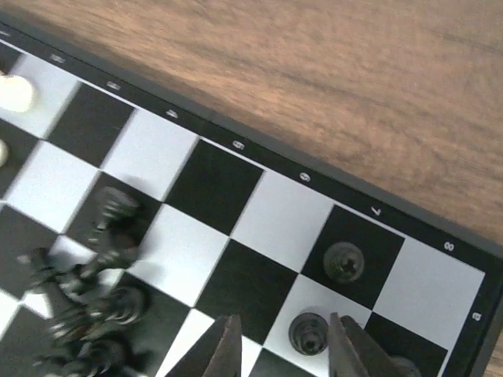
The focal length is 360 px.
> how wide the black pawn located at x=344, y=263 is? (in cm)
Looks like 1.6 cm.
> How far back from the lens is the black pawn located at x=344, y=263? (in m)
Its depth is about 0.131 m.
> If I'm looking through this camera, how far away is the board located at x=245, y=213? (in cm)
Its depth is about 14.7 cm.
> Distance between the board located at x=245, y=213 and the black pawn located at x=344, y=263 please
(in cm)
My estimate is 4.5 cm.
